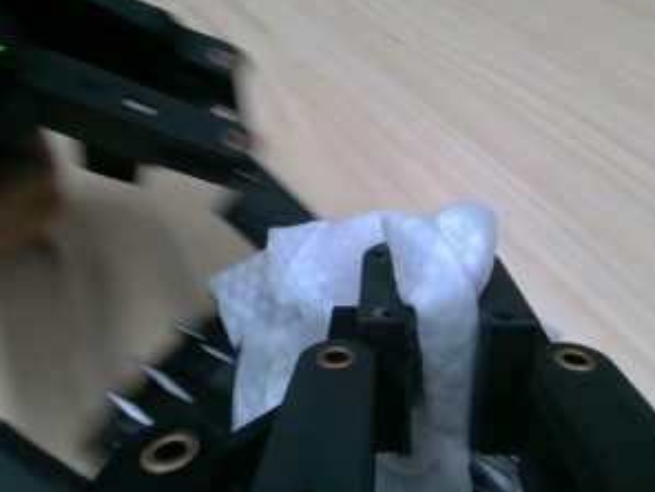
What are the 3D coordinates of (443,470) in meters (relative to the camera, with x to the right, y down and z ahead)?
(0.020, 0.038, 0.080)

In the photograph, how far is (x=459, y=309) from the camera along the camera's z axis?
0.074 m

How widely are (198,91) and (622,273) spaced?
0.152m

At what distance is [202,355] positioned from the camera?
0.323ft

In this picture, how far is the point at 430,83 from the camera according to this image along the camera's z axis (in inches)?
9.73

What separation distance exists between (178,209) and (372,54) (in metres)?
0.144

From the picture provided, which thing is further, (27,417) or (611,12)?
(611,12)

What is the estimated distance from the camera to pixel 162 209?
20.3 centimetres

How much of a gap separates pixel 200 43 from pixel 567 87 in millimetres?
189

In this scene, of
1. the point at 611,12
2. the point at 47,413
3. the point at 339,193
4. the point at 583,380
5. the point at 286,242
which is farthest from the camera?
the point at 611,12

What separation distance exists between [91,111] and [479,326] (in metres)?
0.097

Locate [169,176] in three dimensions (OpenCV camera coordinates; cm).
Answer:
(-6.7, -3.0, 21.6)

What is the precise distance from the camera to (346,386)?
62mm

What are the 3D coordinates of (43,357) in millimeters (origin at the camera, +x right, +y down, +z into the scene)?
(-90, 36, 164)

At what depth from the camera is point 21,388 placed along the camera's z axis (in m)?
0.158

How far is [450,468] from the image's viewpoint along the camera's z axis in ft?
0.262

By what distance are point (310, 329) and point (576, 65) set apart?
23.7cm

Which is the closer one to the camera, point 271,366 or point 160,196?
point 271,366

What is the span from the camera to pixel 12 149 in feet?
0.447

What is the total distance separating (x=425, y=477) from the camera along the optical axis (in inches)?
3.19

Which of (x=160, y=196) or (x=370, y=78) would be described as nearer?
(x=160, y=196)

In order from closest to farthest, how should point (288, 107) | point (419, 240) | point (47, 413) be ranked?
point (419, 240)
point (47, 413)
point (288, 107)

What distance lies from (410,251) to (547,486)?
40 millimetres
